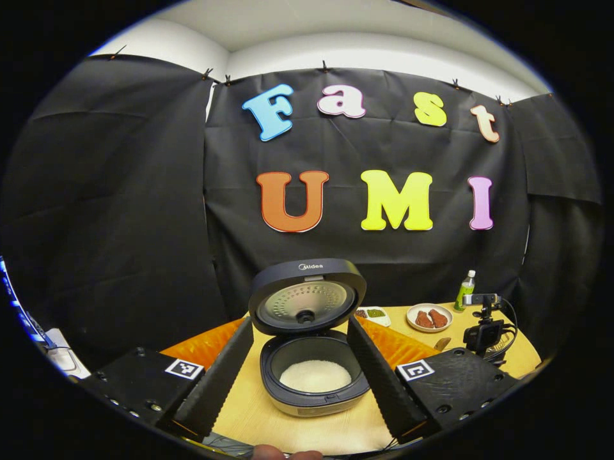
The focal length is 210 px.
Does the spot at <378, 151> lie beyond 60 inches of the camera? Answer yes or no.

no

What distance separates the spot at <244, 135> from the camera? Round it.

approx. 33 inches

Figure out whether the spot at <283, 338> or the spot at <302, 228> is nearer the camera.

the spot at <283, 338>

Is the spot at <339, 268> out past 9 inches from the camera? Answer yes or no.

yes

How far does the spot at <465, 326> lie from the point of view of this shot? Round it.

approx. 19 inches

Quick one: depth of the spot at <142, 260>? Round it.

approx. 22 inches

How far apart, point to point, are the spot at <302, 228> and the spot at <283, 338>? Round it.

approx. 22 inches

